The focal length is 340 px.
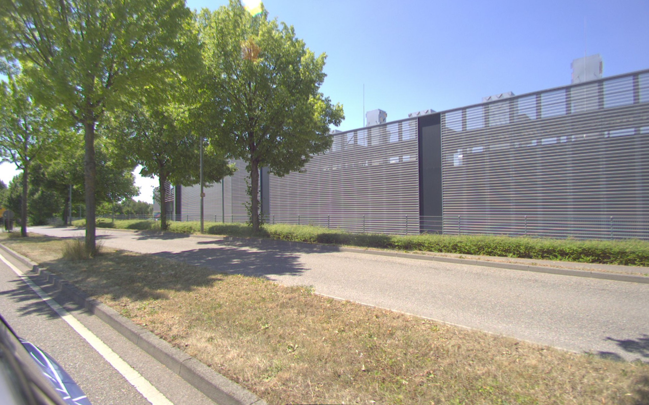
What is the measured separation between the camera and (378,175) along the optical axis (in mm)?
23753

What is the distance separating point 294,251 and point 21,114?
753 inches

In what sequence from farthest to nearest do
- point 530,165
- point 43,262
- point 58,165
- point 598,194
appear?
1. point 58,165
2. point 530,165
3. point 598,194
4. point 43,262

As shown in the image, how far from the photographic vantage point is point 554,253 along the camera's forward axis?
33.9ft

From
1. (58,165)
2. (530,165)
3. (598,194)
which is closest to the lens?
(598,194)

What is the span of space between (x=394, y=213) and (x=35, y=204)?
54.3 m

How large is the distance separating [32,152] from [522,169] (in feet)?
86.8

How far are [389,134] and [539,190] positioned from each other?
31.2ft

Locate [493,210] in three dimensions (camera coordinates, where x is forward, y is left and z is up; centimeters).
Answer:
(1869, -961, -46)

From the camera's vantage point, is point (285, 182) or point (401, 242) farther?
point (285, 182)

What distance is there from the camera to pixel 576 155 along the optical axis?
53.2 feet

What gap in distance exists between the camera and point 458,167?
19985 millimetres

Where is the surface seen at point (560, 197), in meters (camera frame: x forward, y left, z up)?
(16.64, -11.91, 0.19)

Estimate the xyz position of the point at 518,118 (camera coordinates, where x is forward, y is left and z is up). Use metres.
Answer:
(17.92, -10.59, 4.29)

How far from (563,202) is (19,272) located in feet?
68.4

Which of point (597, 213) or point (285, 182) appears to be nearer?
point (597, 213)

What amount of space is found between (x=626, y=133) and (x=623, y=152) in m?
0.82

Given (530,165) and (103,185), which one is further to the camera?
(103,185)

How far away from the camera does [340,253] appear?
31.2ft

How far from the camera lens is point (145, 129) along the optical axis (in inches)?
754

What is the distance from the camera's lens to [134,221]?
36.3 m

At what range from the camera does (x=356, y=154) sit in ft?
82.4

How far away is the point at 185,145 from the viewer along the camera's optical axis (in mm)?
19059
